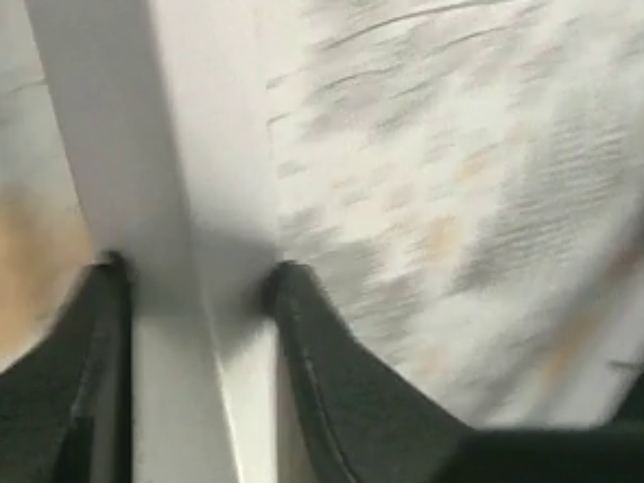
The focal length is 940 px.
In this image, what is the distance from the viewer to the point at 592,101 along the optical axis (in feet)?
1.214

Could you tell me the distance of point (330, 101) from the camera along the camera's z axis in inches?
9.11

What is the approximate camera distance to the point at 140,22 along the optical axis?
0.381 ft

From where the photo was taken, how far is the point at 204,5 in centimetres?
11.9

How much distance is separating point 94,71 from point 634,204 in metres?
0.386

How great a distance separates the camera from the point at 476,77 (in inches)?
11.31

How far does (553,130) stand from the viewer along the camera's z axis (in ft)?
1.152

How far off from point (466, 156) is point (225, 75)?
0.188m

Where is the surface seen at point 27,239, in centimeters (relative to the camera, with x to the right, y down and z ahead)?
(-5.6, 0.0, 17.3)

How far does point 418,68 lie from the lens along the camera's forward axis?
0.257 m

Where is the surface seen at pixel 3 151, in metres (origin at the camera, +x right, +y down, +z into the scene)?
(-0.056, -0.016, 0.160)

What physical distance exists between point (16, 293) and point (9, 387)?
9.1cm

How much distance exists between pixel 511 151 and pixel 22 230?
0.657 feet

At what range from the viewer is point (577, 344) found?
490 mm

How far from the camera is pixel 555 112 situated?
0.344 metres

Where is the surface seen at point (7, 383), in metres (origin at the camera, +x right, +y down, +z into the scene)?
(-0.031, 0.014, 0.092)

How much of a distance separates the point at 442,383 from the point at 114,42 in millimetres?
273

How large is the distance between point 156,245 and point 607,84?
0.278 m
